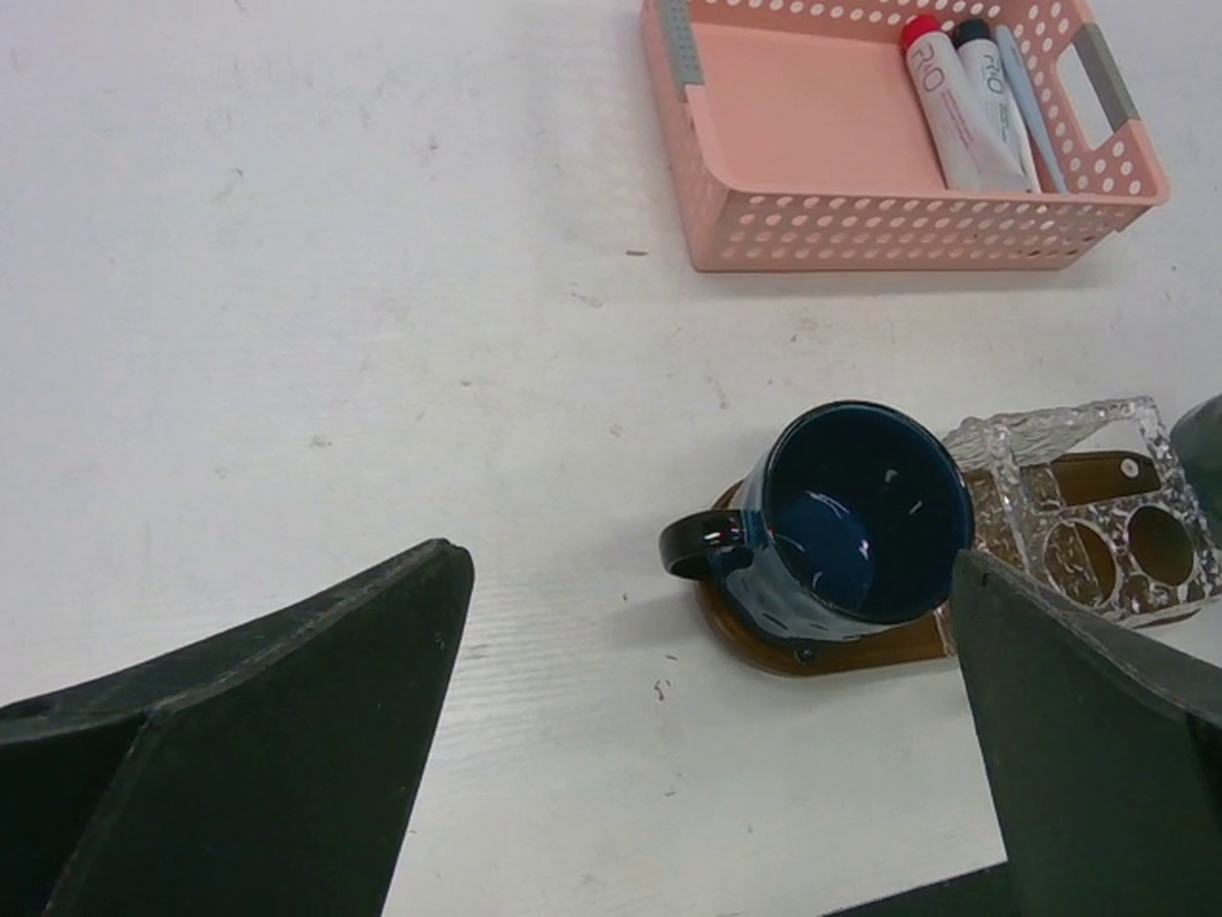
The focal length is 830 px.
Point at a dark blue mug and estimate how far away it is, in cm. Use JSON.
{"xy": [842, 530], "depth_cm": 38.9}
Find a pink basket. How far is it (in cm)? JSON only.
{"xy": [814, 191], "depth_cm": 41.0}
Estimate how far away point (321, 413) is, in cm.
38.0
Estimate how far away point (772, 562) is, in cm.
30.1
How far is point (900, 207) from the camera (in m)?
0.438
